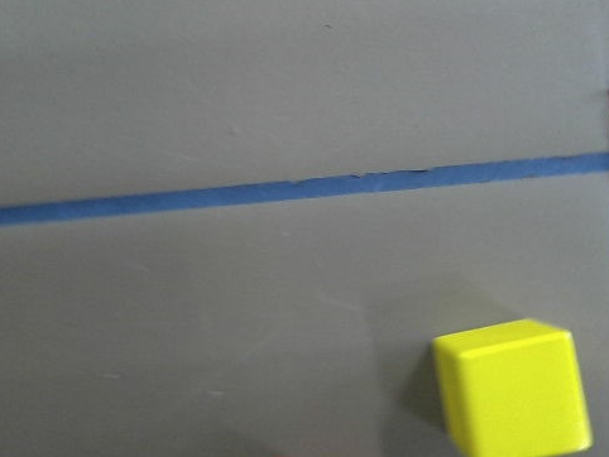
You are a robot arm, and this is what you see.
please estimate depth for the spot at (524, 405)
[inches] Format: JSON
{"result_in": 9.3}
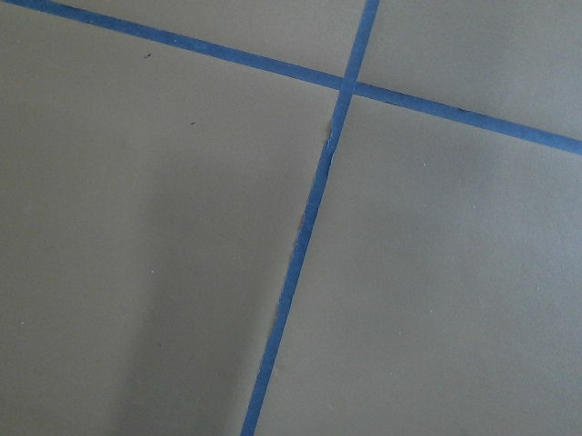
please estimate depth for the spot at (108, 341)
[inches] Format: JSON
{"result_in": 13.5}
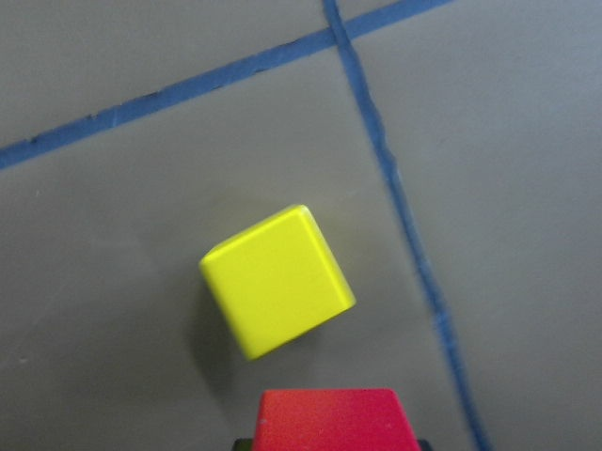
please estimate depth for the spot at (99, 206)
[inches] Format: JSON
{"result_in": 8.7}
